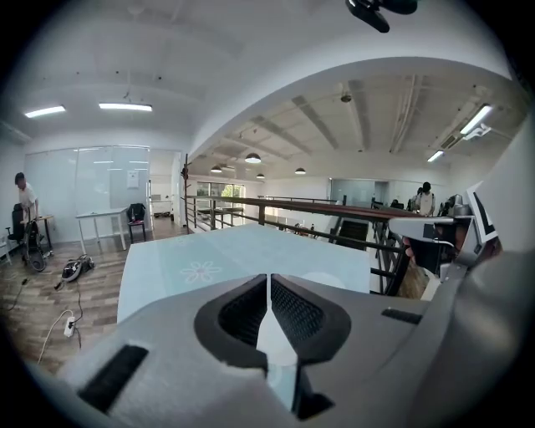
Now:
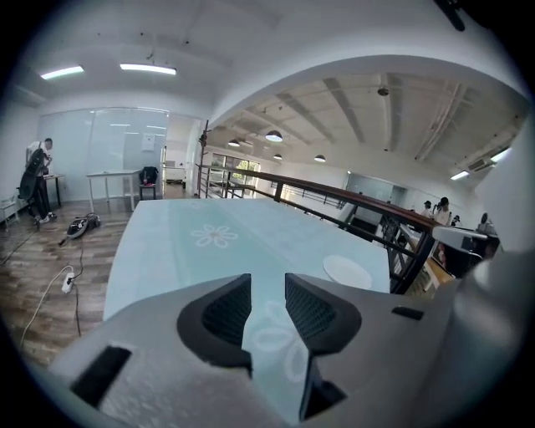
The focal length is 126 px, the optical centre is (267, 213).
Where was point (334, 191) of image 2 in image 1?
[312, 206]
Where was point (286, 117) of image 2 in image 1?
[262, 138]
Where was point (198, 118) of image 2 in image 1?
[178, 150]
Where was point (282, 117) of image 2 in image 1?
[258, 138]
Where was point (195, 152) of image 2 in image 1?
[179, 184]
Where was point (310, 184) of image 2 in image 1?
[289, 203]
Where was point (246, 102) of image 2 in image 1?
[221, 131]
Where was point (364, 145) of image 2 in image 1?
[340, 151]
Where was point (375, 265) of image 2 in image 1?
[355, 272]
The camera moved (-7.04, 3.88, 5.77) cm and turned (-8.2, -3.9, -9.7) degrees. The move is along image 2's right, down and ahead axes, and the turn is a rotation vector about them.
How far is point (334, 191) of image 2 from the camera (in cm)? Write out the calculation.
In image 1: (312, 206)
Lens distortion: too large to triangulate
Depth by eye ≈ 86.8 cm
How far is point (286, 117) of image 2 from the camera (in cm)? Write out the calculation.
In image 1: (262, 138)
Lens distortion: too large to triangulate
Depth by eye ≈ 441.6 cm
